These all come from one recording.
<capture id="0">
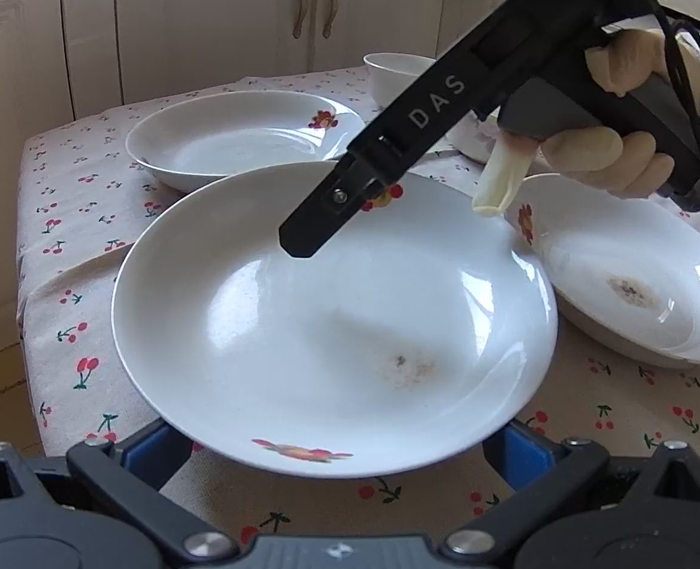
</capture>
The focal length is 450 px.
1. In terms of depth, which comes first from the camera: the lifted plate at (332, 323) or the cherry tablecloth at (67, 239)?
The lifted plate.
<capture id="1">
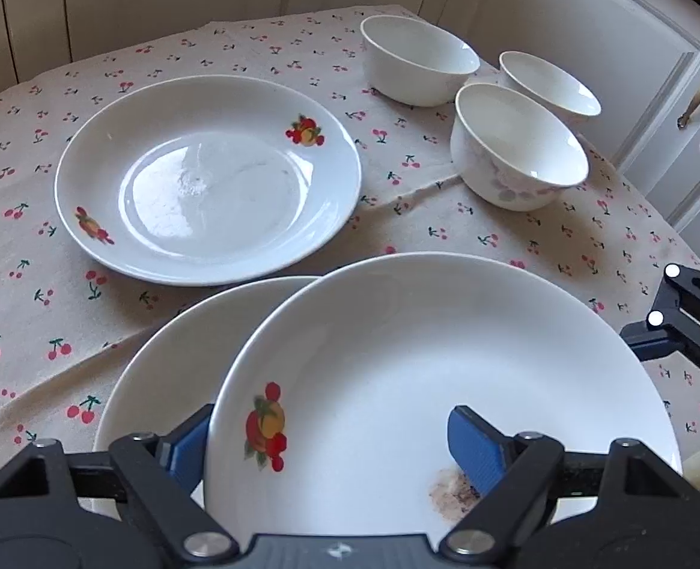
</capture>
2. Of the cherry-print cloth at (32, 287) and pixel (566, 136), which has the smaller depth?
The cherry-print cloth at (32, 287).
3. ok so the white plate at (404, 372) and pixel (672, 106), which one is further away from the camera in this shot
Pixel (672, 106).
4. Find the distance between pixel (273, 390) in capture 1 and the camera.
Roughly 14.6 centimeters.
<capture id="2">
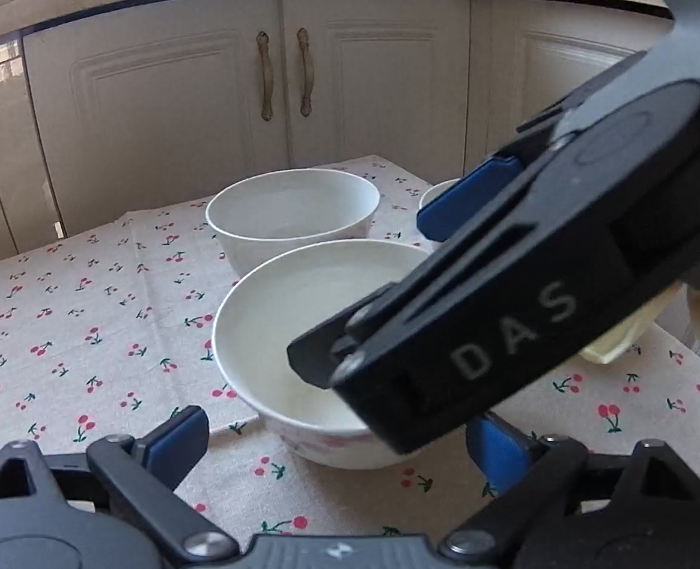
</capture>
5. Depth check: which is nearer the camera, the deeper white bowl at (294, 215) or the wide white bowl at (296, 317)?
The wide white bowl.
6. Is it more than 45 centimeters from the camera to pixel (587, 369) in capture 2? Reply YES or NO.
NO.
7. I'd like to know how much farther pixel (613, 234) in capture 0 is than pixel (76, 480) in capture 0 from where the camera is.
Roughly 20.9 centimeters.
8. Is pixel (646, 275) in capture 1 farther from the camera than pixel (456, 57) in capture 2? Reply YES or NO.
NO.
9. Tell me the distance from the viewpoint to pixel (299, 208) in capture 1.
Roughly 26.9 centimeters.
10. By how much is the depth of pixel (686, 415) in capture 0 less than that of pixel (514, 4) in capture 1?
56.2 centimeters.
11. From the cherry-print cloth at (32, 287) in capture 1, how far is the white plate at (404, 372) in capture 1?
Roughly 20.5 centimeters.
